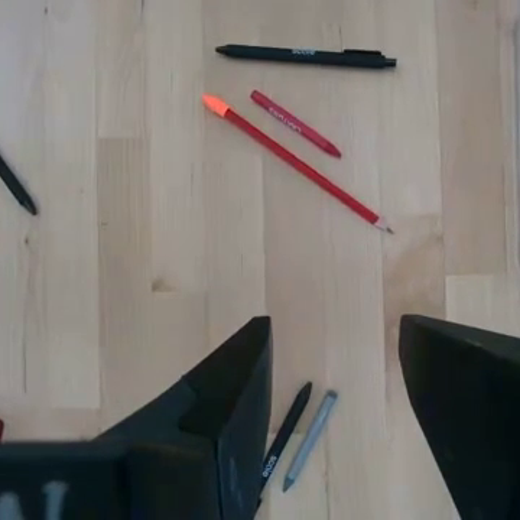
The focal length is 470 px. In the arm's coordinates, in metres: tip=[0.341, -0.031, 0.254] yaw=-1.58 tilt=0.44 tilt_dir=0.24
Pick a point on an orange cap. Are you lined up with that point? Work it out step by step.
Orange cap: pixel (218, 107)
Going straight down, the gripper lands at: (344, 303)
Gap right in the image ≈ -0.100 m
Gap up in the image ≈ 0.159 m
Image right, in the arm's axes = (cos(yaw), sin(yaw)) = (cos(-1.58), sin(-1.58)) = (-0.009, -1.000)
Image up, in the arm's axes = (-sin(yaw), cos(yaw)) = (1.000, -0.009)
Move = gap right · image right + gap up · image up = -0.100 · (-0.009, -1.000) + 0.159 · (1.000, -0.009) = (0.160, 0.099) m
New position = tip + move = (0.341, -0.031) + (0.160, 0.099) = (0.501, 0.068) m
Length of the move = √(0.160² + 0.099²) = 0.188 m
Lined up (within 0.02 m)? 0.188 ≥ 0.02, so no
